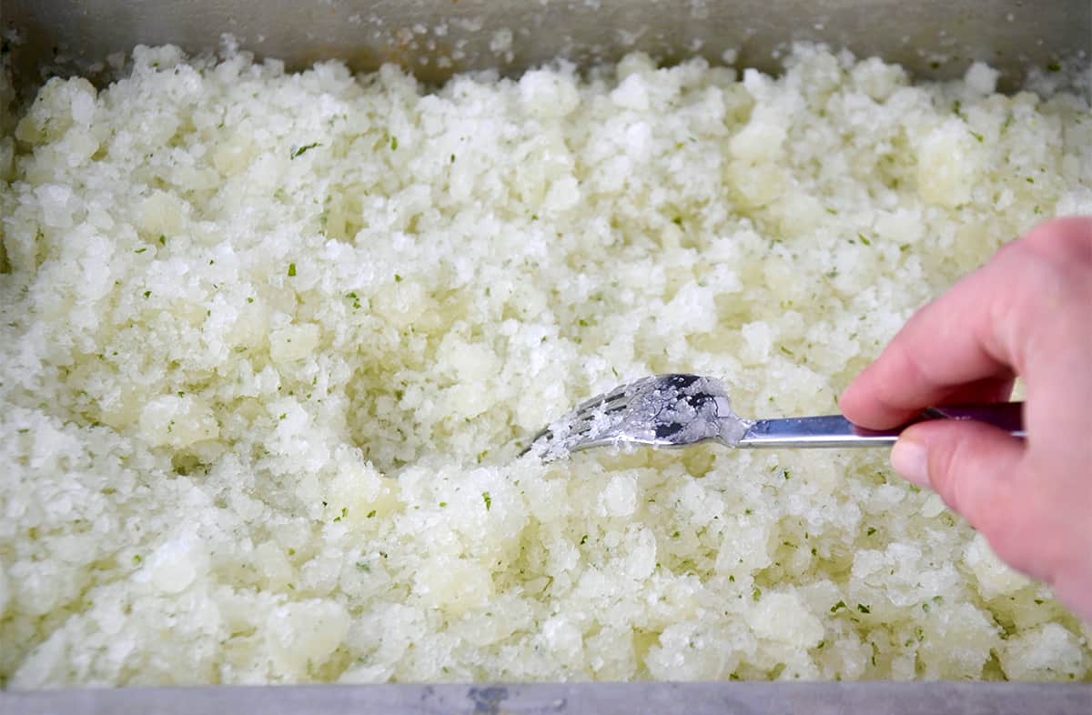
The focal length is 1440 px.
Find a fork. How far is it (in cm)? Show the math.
Position in the image: (722, 426)
Edges: (522, 452), (1020, 421)
Size in pixels = sqrt((1020 - 522)^2 + (452 - 421)^2) = 499 px
Actual size ≈ 16.0 cm
Distance = focal length * actual size / size in pixels = 1440 * 16.0 / 499 = 46.2 cm
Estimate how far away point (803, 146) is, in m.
0.573
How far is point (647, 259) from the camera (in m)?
0.540
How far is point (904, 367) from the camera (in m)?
0.402
